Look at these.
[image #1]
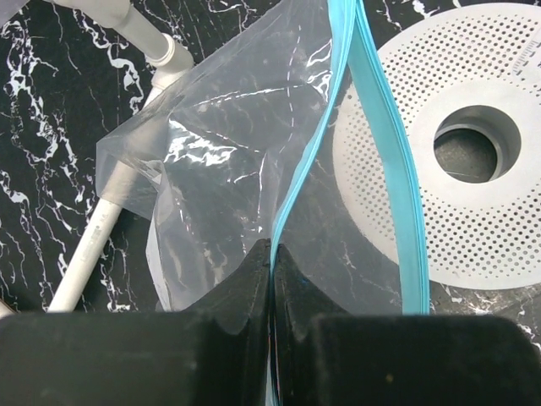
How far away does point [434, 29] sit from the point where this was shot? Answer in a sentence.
From where the picture was taken, point [434, 29] is about 26.1 cm away.
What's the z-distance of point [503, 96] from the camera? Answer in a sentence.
Point [503, 96] sits 24.4 cm from the camera.
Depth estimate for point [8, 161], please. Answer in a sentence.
The z-distance from the camera to point [8, 161] is 48.6 cm.
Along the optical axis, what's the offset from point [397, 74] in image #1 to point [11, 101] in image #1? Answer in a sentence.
The difference in camera distance, point [11, 101] in image #1 minus point [397, 74] in image #1, is 22.5 cm.
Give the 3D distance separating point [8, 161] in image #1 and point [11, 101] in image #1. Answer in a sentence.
The real-world distance between point [8, 161] in image #1 and point [11, 101] in image #1 is approximately 8.1 cm.
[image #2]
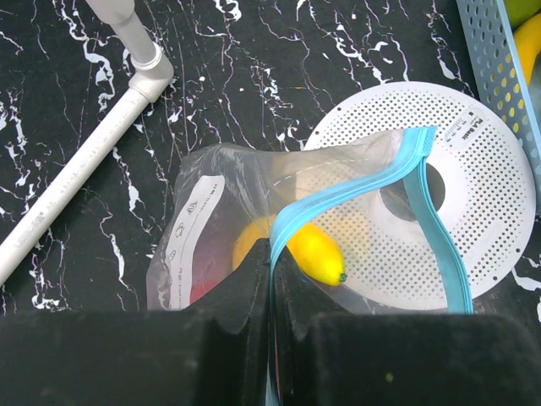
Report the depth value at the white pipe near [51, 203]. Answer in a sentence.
The white pipe near [51, 203] appears at a camera distance of 38.1 cm.
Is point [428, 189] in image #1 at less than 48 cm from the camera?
Yes.
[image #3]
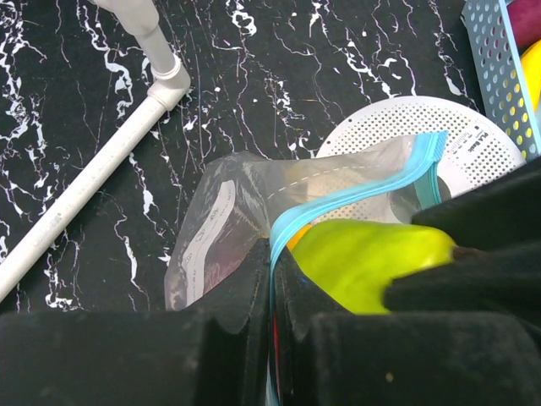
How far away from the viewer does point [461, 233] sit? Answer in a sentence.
Measured from the camera, point [461, 233] is 14.5 cm away.
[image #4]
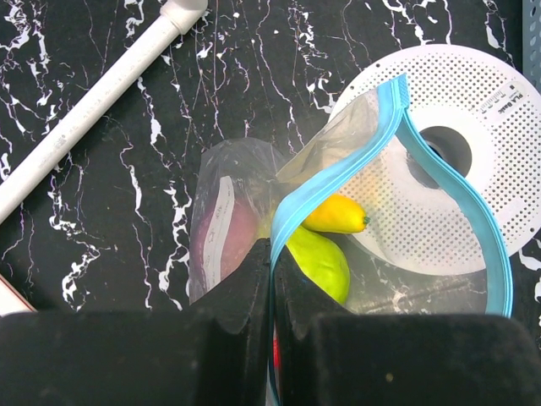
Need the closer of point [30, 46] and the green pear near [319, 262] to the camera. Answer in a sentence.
Of the green pear near [319, 262] and point [30, 46], the one nearer the lens is the green pear near [319, 262].
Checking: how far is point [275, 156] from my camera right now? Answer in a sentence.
The depth at point [275, 156] is 38.3 cm.
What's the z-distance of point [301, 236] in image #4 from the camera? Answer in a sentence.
The distance from the camera to point [301, 236] in image #4 is 27.7 cm.
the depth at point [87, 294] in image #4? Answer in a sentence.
The distance from the camera to point [87, 294] in image #4 comes out to 39.2 cm.
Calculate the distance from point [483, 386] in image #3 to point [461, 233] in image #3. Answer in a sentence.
Point [461, 233] in image #3 lies at a distance from point [483, 386] in image #3 of about 13.0 cm.
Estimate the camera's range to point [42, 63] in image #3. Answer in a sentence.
The depth of point [42, 63] in image #3 is 47.4 cm.
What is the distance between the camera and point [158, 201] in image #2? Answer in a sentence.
The range from the camera to point [158, 201] in image #2 is 39.7 cm.
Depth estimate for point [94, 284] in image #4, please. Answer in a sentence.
Point [94, 284] in image #4 sits 39.2 cm from the camera.
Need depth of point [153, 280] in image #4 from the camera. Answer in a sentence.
Along the camera's viewing axis, point [153, 280] in image #4 is 38.6 cm out.
